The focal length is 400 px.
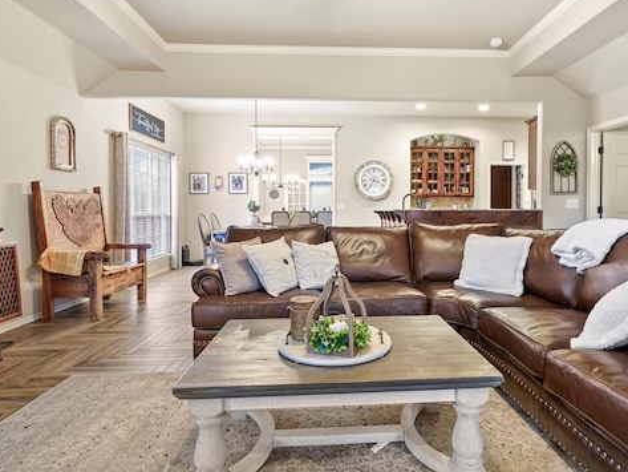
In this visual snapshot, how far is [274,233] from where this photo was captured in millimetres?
3279

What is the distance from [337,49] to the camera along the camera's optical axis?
4575 mm

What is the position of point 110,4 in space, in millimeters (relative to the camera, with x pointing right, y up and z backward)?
(-1772, 2040, -3644)

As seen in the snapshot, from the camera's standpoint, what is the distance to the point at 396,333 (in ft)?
6.02

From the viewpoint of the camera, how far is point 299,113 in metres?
7.49

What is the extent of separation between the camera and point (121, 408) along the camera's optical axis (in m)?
2.22

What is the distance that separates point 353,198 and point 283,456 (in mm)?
6175

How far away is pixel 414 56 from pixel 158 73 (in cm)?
298

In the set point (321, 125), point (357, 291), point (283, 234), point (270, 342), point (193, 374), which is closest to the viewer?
point (193, 374)

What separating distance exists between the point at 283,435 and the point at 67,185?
154 inches

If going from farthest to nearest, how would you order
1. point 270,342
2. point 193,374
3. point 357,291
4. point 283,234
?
point 283,234 → point 357,291 → point 270,342 → point 193,374

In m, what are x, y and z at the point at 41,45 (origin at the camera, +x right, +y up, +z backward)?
(-2.39, 1.69, -3.74)

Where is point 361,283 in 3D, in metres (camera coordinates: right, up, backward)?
(0.37, -0.36, -3.05)

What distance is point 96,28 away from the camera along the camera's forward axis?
3.71 meters

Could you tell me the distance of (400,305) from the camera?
2615mm

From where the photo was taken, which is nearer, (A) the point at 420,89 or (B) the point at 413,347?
(B) the point at 413,347

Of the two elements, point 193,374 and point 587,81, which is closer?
point 193,374

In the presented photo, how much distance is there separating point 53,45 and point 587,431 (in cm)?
486

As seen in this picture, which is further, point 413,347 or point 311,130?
point 311,130

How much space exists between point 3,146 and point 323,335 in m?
3.47

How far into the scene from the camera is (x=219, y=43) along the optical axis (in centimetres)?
459

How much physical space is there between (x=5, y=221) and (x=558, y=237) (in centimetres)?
443

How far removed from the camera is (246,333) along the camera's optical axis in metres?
1.92
